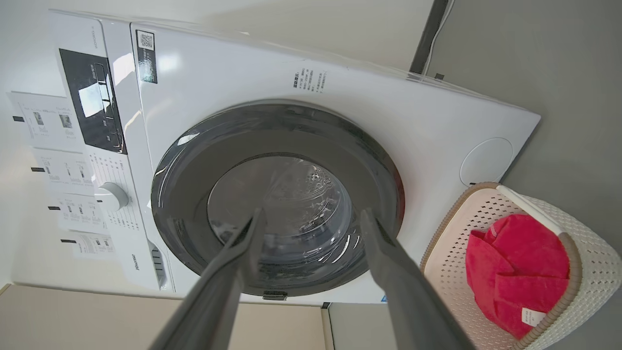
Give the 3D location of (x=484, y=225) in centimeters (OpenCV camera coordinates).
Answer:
(34.1, 10.0, 45.7)

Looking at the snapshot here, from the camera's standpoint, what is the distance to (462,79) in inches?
24.26

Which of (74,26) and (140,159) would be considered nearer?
(74,26)

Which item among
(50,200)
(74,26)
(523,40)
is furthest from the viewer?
(50,200)

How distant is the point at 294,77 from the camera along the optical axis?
13.55 inches

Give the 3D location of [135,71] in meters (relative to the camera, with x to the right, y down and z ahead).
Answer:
(-0.245, -0.145, 0.326)

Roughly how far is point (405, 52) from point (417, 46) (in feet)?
0.13

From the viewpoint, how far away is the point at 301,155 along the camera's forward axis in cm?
38.0

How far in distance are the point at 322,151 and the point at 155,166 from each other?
11.35 inches

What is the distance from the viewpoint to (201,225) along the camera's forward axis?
1.532 ft

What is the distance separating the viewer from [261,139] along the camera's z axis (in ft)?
1.16

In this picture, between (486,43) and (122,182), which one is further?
(486,43)

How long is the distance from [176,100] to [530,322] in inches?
24.62

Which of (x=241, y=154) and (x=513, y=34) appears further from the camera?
(x=513, y=34)

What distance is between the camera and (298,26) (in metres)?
0.66

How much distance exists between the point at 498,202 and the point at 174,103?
570 mm

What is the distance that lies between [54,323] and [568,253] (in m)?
1.65

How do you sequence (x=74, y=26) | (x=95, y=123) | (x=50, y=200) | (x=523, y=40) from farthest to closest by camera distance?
1. (x=50, y=200)
2. (x=523, y=40)
3. (x=95, y=123)
4. (x=74, y=26)

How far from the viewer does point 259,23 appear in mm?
643

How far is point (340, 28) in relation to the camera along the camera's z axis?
66.3 cm

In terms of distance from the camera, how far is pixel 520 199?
33.0 centimetres

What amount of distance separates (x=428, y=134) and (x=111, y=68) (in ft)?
1.64

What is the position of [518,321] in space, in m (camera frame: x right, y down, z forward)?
(0.331, 0.232, 0.359)
